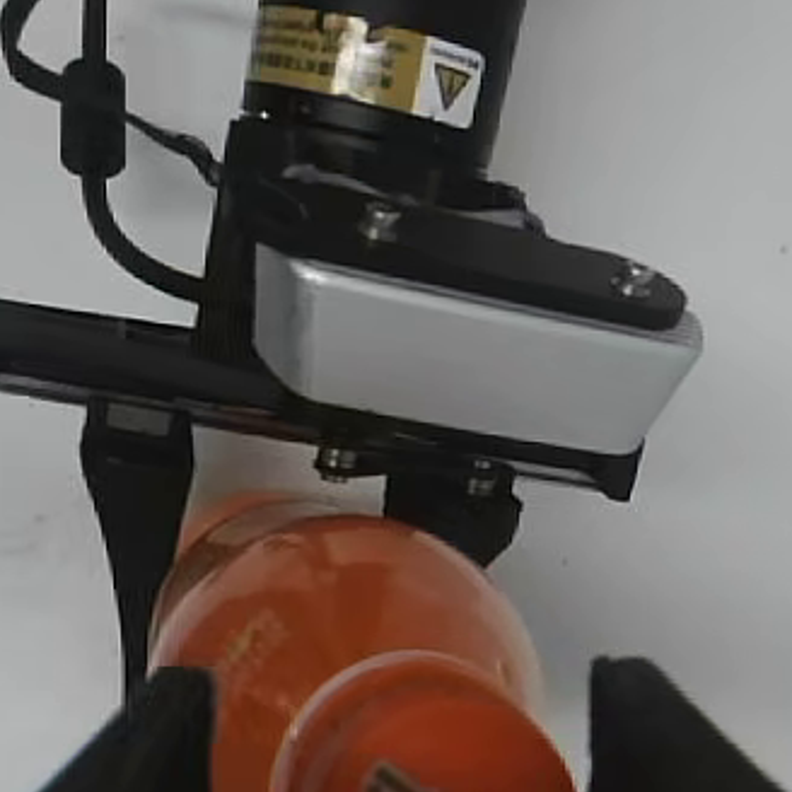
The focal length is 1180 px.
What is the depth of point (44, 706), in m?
0.387
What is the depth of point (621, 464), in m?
0.342
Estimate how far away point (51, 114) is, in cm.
37.7
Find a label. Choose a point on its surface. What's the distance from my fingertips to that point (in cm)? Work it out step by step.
Where the fingertips would meet: at (408, 758), depth ≈ 12.1 cm
Label: at (397, 68), depth ≈ 28.6 cm
Forward = object depth - fingertip depth = 28.6 - 12.1 = 16.5 cm
Right of the fingertips ≈ -0.4 cm
Down from the fingertips ≈ -13.2 cm
Distance = √(forward² + right² + down²) = √(16.5² + (-0.4)² + (-13.2)²) = 21.1 cm
